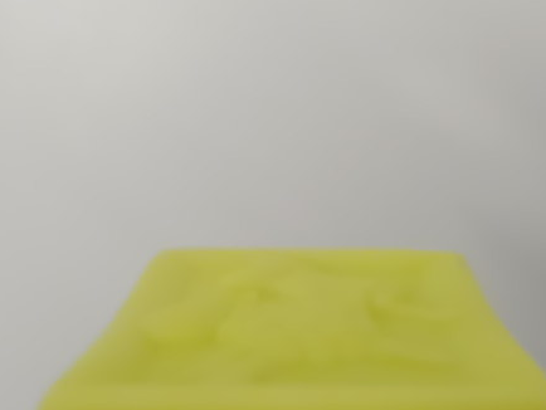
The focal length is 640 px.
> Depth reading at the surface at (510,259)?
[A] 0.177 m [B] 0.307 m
B
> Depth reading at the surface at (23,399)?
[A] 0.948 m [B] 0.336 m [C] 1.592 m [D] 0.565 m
B
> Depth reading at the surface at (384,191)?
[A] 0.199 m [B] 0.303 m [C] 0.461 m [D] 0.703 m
B
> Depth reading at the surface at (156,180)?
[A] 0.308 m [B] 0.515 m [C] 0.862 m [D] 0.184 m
A
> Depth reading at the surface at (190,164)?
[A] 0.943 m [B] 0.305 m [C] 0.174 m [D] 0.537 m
B
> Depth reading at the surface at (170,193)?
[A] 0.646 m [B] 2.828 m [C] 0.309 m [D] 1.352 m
C
